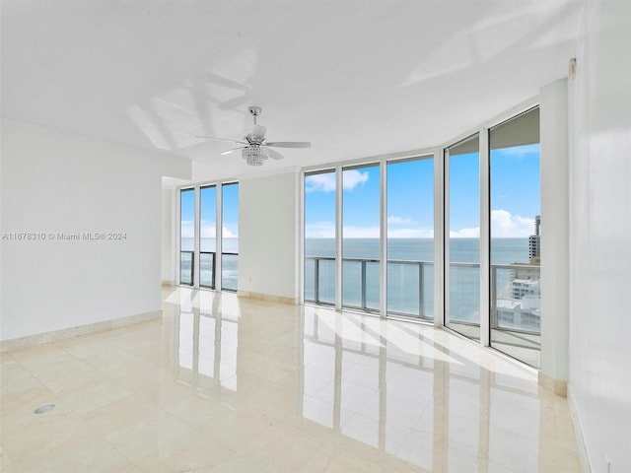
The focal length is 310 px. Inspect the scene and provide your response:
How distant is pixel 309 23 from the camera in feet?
6.96

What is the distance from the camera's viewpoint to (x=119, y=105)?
346 cm

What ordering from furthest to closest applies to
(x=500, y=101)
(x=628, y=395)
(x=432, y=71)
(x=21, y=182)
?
(x=21, y=182), (x=500, y=101), (x=432, y=71), (x=628, y=395)

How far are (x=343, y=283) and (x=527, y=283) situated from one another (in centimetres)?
319

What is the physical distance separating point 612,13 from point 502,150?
104 inches

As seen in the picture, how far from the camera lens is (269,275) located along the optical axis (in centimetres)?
688

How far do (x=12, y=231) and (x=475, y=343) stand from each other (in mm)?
6050

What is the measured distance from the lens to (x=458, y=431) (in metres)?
2.28

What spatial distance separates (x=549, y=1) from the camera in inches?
76.0

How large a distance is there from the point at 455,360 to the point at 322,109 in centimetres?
323

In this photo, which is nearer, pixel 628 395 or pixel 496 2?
pixel 628 395

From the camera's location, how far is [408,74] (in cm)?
278

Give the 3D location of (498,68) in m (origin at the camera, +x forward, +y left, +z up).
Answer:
(2.70, -1.57, 1.44)

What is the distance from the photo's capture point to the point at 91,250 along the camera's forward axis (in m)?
4.63

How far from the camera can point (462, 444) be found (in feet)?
6.98

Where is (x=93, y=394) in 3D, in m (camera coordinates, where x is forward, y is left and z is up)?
(2.76, 1.95, -1.39)

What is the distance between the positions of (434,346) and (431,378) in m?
1.03

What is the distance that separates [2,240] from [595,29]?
5.84 meters

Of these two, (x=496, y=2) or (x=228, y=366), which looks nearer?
(x=496, y=2)

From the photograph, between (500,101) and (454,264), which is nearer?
(500,101)

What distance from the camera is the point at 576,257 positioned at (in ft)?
8.31

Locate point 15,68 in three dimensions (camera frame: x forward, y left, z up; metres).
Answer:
(2.69, 2.57, 1.44)

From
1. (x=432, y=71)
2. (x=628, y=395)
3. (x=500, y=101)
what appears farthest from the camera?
(x=500, y=101)
